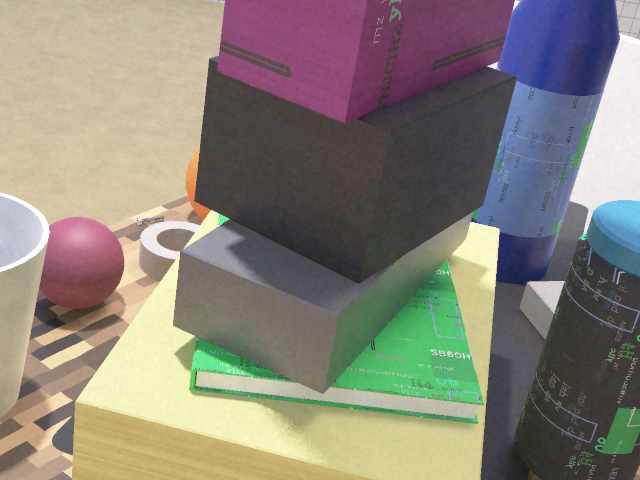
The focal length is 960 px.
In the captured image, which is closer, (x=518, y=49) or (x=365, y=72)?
(x=365, y=72)

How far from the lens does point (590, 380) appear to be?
483 mm

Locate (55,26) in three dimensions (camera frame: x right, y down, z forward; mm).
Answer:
(-836, -675, 3035)

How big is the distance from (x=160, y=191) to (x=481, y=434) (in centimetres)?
181.1

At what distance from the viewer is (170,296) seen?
0.467m

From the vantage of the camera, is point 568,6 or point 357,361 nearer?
point 357,361

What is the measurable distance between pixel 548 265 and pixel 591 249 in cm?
26.1

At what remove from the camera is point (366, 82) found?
0.369 meters

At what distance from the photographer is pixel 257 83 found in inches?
15.21

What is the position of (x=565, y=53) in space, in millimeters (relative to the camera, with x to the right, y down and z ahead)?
(161, -123, 631)

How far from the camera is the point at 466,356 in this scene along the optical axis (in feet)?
1.449

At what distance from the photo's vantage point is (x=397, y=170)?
38.9cm

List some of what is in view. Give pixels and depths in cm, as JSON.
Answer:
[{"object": "ball", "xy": [81, 263], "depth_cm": 56.7}]

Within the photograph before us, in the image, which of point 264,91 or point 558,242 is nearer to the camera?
point 264,91

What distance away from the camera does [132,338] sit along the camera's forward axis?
432mm

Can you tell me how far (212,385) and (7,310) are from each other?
0.120 metres

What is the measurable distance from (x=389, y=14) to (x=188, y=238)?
0.343 m

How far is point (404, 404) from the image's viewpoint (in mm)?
415
